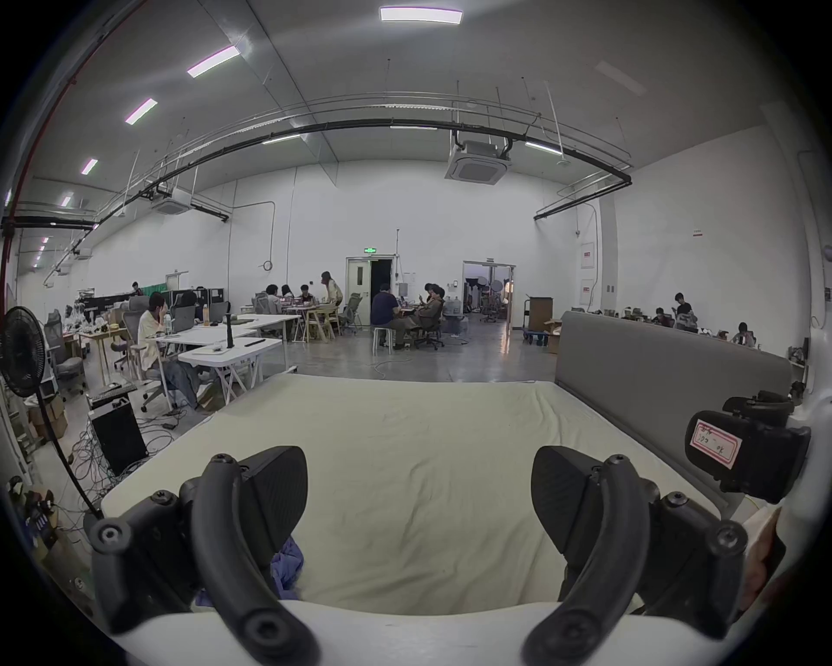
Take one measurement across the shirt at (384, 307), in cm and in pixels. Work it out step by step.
Physical size ≈ 56.5 cm
Edges: (381, 324), (387, 292)
Apparent size = √((387 - 381)² + (324 - 292)²) = 33 px
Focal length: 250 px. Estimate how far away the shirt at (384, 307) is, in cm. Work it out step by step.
Distance from the camera = focal length · physical size / apparent size = 250 · 56.5 / 33 = 428.0 cm
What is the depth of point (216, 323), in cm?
197.2
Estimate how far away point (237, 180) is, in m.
6.223
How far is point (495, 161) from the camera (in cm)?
325.0
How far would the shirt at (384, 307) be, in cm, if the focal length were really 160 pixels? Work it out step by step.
Distance from the camera = focal length · physical size / apparent size = 160 · 56.5 / 33 = 273.9 cm
